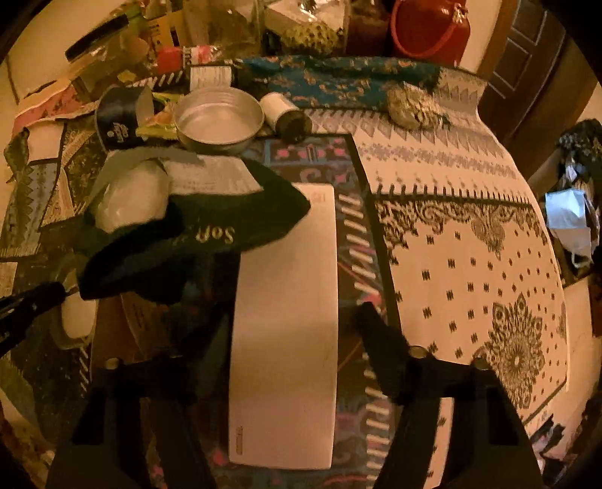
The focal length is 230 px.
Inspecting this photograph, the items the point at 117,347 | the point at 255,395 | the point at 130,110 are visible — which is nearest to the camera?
the point at 255,395

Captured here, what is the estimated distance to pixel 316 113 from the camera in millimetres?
193

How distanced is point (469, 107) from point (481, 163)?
0.132 meters

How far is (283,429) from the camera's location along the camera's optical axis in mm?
81

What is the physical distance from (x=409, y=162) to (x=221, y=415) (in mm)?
230

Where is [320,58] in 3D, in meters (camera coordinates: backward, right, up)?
(-0.218, 0.033, 0.242)

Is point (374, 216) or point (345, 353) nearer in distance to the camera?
point (345, 353)

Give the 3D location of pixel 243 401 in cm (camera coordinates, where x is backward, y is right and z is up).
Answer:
(-8.7, -2.3, -6.8)

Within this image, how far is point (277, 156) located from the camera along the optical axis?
0.170 m

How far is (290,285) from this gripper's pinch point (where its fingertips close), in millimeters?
29

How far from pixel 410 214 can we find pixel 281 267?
104mm

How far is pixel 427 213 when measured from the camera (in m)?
0.151

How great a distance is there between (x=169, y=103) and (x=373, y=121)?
0.655 ft

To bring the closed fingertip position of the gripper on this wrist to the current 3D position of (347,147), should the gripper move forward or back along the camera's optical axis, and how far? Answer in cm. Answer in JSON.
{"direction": "forward", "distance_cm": 4.6}

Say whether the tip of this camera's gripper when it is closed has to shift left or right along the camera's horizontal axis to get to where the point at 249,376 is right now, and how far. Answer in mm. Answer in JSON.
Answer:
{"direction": "left", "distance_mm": 21}

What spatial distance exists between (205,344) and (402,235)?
134 mm

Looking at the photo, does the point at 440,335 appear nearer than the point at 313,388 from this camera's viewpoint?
No

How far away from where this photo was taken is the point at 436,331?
119 millimetres

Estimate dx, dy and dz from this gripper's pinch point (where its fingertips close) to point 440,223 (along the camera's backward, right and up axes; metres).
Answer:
(-0.019, 0.109, 0.056)

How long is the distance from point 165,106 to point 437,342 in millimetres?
294

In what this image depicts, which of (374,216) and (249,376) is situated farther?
(374,216)

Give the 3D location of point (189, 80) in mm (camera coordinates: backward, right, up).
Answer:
(-176, -109, 177)

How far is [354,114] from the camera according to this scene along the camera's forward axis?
19.4 cm

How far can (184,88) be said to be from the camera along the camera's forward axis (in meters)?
0.178

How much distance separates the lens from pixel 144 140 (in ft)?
0.577

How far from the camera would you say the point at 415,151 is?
0.580ft

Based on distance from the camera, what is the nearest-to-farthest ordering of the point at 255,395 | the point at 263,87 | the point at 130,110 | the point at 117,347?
the point at 255,395 < the point at 117,347 < the point at 130,110 < the point at 263,87
